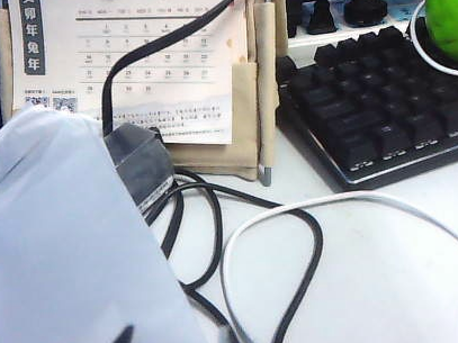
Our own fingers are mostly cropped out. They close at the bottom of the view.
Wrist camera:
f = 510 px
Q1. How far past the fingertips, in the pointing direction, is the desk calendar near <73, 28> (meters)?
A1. about 0.276 m

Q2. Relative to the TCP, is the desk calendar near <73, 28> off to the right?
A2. no

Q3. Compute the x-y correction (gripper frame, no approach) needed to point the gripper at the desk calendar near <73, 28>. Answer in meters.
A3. left by 0.100 m, down by 0.030 m

